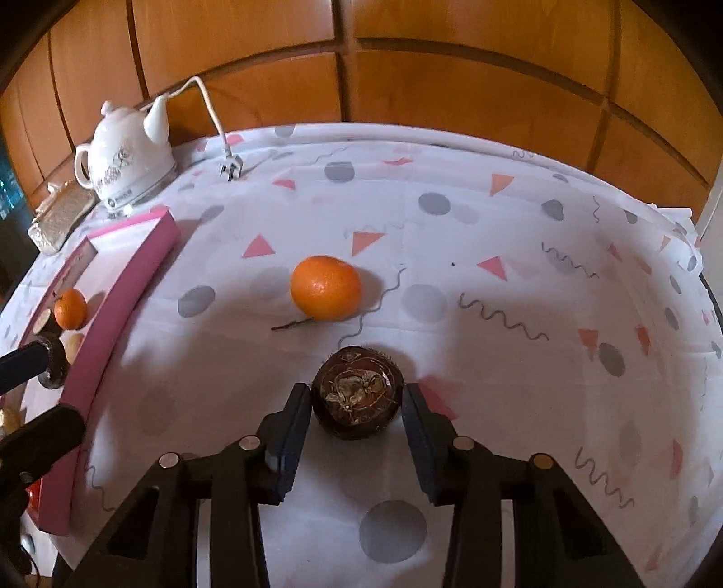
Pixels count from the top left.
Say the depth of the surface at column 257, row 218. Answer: approx. 22.8 centimeters
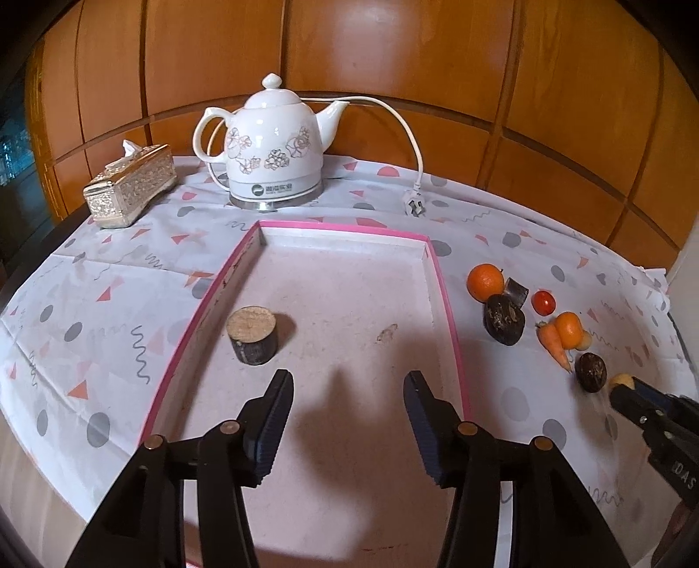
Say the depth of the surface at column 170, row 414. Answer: approx. 13.6 centimeters
